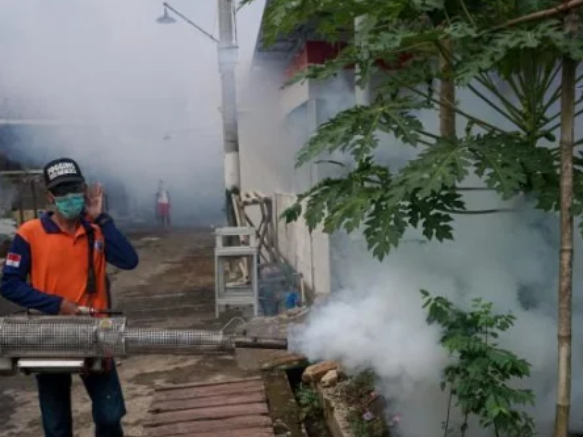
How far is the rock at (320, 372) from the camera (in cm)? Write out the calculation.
Endpoints: (302, 378), (338, 365)
True span: about 35.1 cm
Span in the image = sqrt((338 - 302)^2 + (378 - 365)^2) = 38 px
Focal length: about 660 px
Depth = focal length * true span / span in the image = 660 * 35.1 / 38 = 609.6 cm
